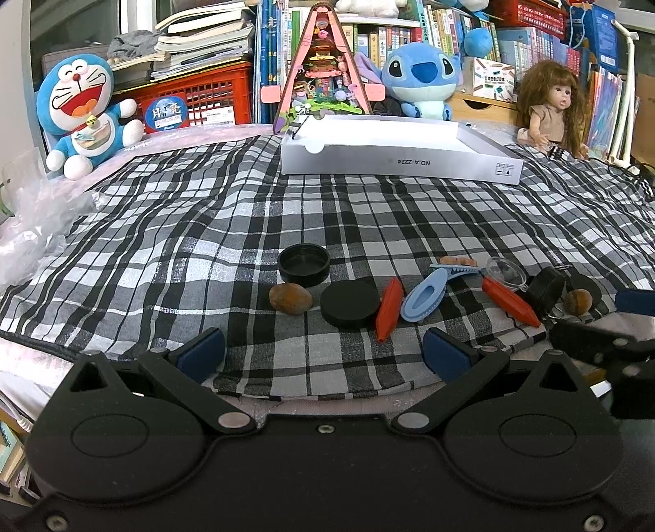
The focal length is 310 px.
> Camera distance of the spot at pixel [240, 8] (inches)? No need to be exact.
Approximately 17 inches.
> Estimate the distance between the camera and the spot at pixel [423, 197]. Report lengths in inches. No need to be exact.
11 inches.
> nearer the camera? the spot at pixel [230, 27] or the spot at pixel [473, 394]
It's the spot at pixel [473, 394].
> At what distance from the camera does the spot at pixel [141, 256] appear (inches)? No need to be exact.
I'd say 8 inches.
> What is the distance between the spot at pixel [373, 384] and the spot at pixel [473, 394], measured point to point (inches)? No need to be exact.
Around 3 inches, point to point.
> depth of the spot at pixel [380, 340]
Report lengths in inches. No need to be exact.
I'd say 6 inches.
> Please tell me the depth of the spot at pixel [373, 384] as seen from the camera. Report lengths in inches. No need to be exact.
The camera is 5 inches from the spot at pixel [373, 384].
